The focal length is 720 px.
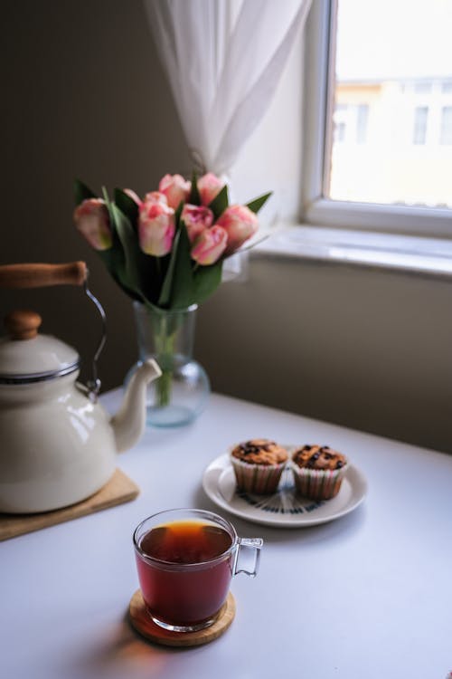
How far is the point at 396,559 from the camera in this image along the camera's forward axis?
82 centimetres

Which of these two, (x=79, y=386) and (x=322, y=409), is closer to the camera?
(x=79, y=386)

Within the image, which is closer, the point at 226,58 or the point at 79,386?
the point at 79,386

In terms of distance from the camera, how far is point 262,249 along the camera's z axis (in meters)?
1.39

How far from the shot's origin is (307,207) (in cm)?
157

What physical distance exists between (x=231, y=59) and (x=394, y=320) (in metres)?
0.53

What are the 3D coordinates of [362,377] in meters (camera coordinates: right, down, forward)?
(0.25, 0.07, 1.35)

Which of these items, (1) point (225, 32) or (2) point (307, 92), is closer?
(1) point (225, 32)

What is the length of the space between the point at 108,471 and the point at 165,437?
0.21m

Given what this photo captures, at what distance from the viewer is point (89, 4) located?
1567 mm

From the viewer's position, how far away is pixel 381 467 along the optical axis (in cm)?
104

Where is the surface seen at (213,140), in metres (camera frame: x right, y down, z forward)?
(-0.02, -0.35, 1.29)

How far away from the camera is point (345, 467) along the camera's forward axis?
937 millimetres

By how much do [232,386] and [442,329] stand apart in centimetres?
50

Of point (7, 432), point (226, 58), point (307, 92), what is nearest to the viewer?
point (7, 432)

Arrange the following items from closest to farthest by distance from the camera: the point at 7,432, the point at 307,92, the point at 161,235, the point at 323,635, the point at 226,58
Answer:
the point at 323,635 → the point at 7,432 → the point at 161,235 → the point at 226,58 → the point at 307,92

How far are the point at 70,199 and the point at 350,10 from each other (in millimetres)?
794

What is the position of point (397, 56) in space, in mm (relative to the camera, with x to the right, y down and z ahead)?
(333, -550, 1402)

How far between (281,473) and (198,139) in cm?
65

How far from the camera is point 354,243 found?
140cm

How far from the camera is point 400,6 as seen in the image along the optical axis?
1367 mm

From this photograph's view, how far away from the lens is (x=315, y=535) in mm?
872

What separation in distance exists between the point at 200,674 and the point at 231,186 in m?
0.94
